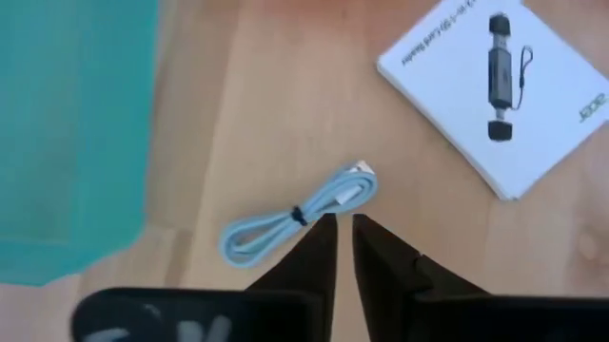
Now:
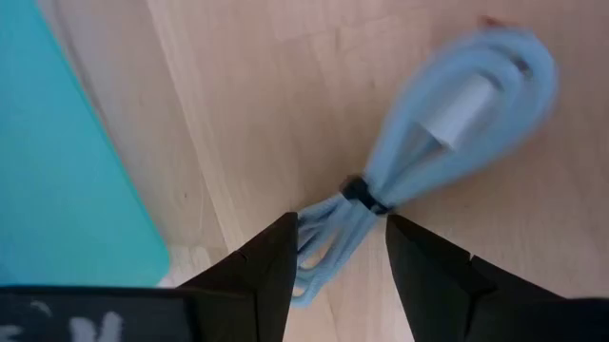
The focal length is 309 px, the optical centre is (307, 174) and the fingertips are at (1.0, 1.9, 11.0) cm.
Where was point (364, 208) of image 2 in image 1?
[298, 222]
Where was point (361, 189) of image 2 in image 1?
[297, 214]
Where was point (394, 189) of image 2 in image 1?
[315, 215]
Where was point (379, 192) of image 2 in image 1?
[308, 216]
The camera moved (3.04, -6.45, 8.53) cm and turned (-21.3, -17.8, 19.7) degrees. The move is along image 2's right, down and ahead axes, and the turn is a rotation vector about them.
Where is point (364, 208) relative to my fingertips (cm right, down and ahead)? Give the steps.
Same point in image 1: (298, 222)
Lens distortion: small
Without the rotation = (298, 222) rotated by (21.3, 17.8, -19.7) degrees = (393, 89)
Parallax in y = 89 - 208 = -119 px
Pixels from centre = 89 - 174 = -85 px
Depth = (focal length * move down - pixels from centre * move ahead) / parallax = (309 * (-6.45) - (-85) * 8.53) / (-119) = (-1993.05 - (-725.05)) / (-119) = -1268 / (-119) = 10.7 cm
Right of the camera = (x - centre x) * depth / focal length = (364 - 307) * 10.7 / 309 = 2.0 cm
Down from the camera = (y - centre y) * depth / focal length = (208 - 174) * 10.7 / 309 = 1.2 cm
From the fingertips = (right, down, depth) - fingertips = (2.0, 1.2, 10.7) - (1.0, 1.9, 11.0) = (1.0, -0.7, -0.3) cm
Would the fingertips close on that exact spot? yes
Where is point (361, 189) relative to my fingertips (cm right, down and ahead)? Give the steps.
Same point in image 1: (297, 214)
Lens distortion: small
Without the rotation = (297, 214) rotated by (21.3, 17.8, -19.7) degrees = (390, 82)
Parallax in y = 82 - 189 = -107 px
Pixels from centre = 82 - 174 = -92 px
Depth = (focal length * move down - pixels from centre * move ahead) / parallax = (309 * (-6.45) - (-92) * 8.53) / (-107) = (-1993.05 - (-784.76)) / (-107) = -1208.29 / (-107) = 11.3 cm
Right of the camera = (x - centre x) * depth / focal length = (361 - 307) * 11.3 / 309 = 2.0 cm
Down from the camera = (y - centre y) * depth / focal length = (189 - 174) * 11.3 / 309 = 0.5 cm
From the fingertips = (right, down, depth) - fingertips = (2.0, 0.5, 11.3) - (1.0, 1.9, 11.0) = (1.0, -1.4, 0.3) cm
Would the fingertips close on that exact spot? maybe
